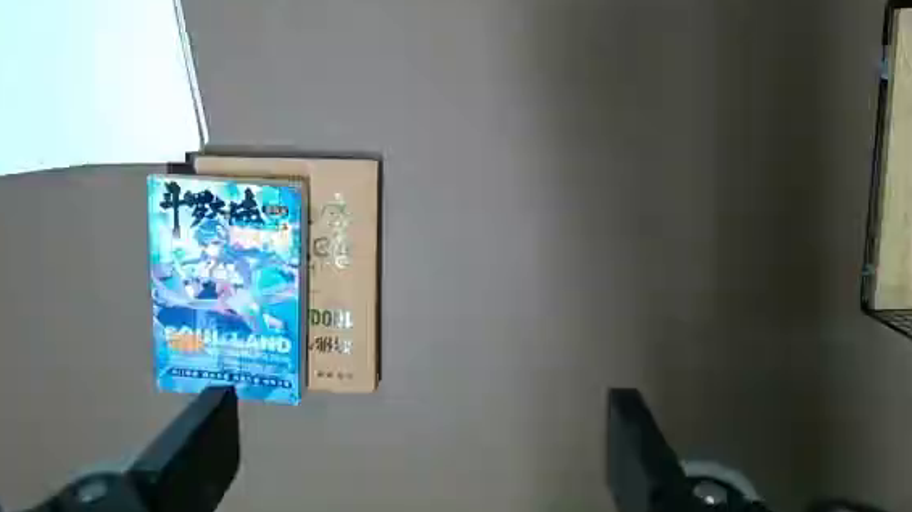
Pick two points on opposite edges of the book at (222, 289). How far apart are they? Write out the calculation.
Real span ~ 14.7 cm
Endpoints: (152, 289), (305, 289)
Span in pixels = 305 - 152 = 153 px
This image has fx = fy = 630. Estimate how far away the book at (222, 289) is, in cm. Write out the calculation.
Depth = focal length * real span / span in pixels = 630 * 14.7 / 153 = 60.5 cm
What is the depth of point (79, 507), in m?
0.09
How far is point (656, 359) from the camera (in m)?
0.62
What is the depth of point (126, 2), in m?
0.56
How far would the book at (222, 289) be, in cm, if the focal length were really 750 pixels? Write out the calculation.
Depth = focal length * real span / span in pixels = 750 * 14.7 / 153 = 72.1 cm
